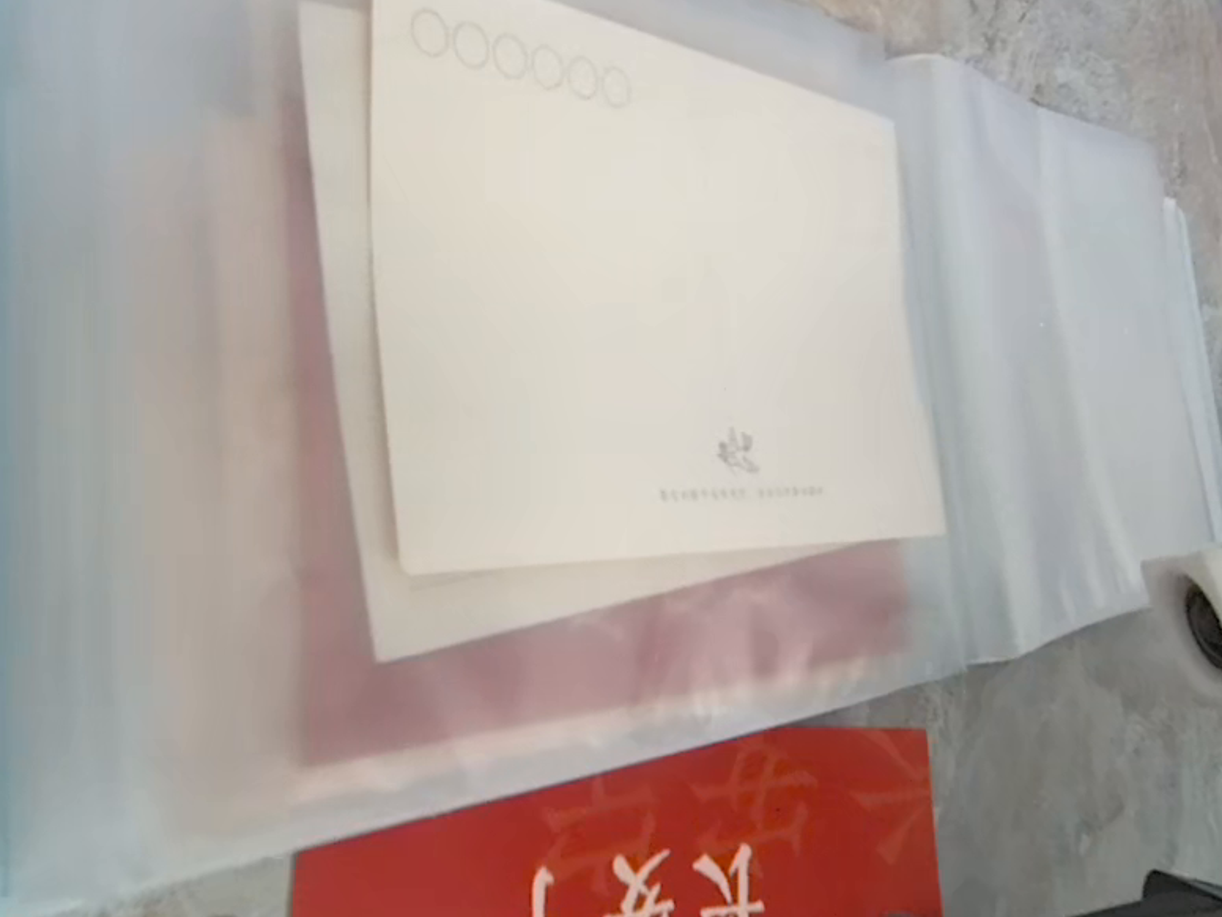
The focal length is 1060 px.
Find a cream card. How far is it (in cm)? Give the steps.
Pixel: (643, 330)
Endpoints: (629, 29), (669, 555)
Apparent size = √((669 - 629)² + (555 - 29)²) = 528 px
Actual size ≈ 9.3 cm
Distance from the camera = focal length × actual size / apparent size = 1060 × 9.3 / 528 = 18.7 cm
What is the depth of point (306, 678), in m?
0.141
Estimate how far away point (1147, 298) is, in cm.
37.6
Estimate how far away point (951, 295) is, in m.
0.266
